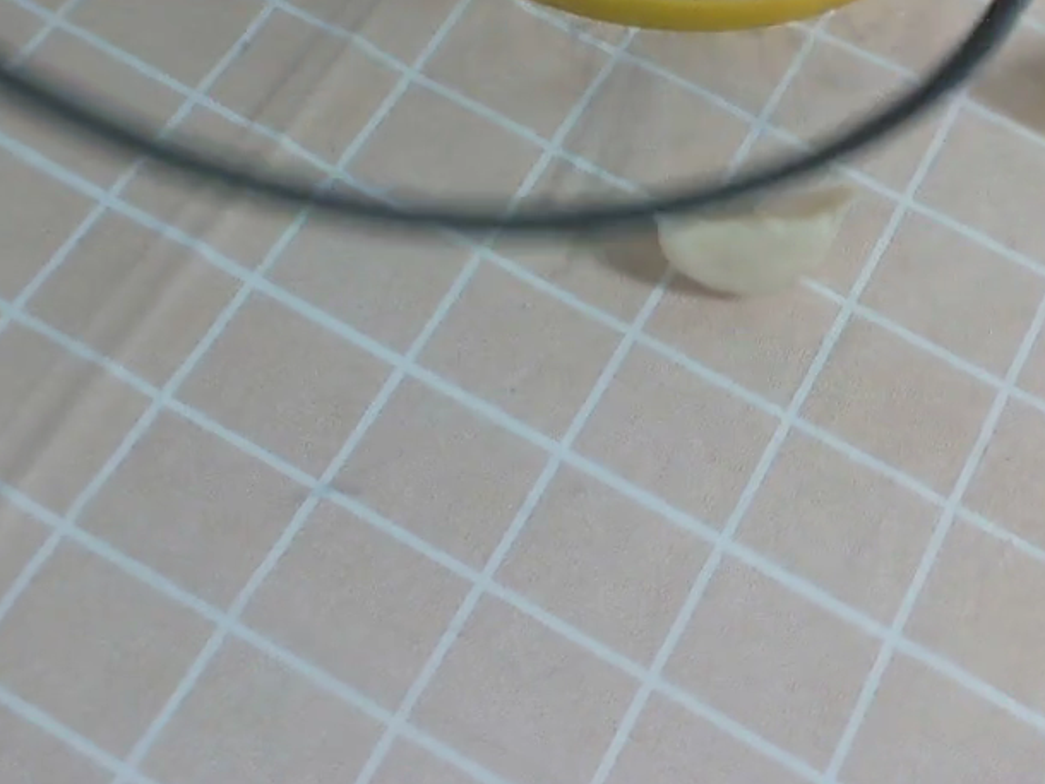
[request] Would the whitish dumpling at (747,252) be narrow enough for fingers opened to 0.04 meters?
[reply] yes
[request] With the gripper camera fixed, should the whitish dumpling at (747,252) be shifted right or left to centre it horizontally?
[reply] left
